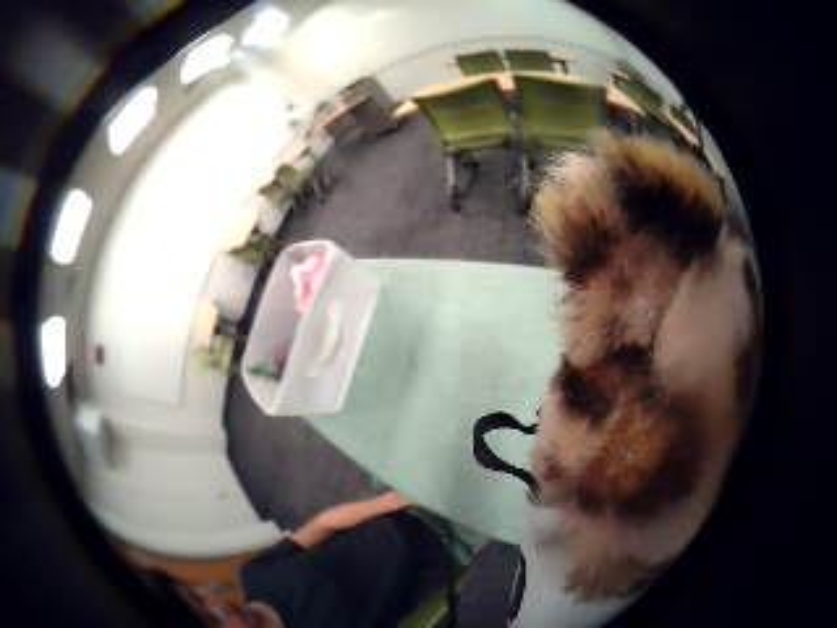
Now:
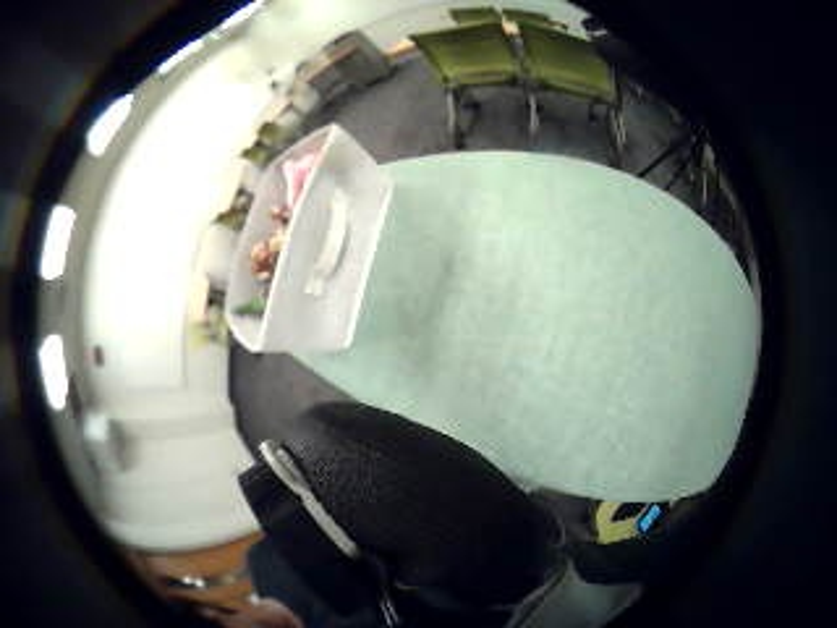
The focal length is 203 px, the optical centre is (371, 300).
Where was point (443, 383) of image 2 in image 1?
[403, 448]
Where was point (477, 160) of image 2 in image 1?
[444, 270]
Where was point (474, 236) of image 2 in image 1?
[436, 342]
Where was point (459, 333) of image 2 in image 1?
[416, 414]
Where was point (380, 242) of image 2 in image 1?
[367, 332]
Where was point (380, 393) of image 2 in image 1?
[358, 449]
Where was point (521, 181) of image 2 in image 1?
[481, 296]
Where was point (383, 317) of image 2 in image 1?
[364, 393]
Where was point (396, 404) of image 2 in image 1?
[369, 458]
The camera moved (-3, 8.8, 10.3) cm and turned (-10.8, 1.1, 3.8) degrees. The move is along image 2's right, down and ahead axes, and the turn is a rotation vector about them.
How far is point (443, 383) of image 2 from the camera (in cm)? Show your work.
Same point in image 1: (403, 448)
Lens distortion: too large to triangulate
Estimated depth: about 24.9 cm
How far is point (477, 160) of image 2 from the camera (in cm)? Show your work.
Same point in image 1: (444, 270)
Lens distortion: too large to triangulate
Estimated depth: about 25.7 cm
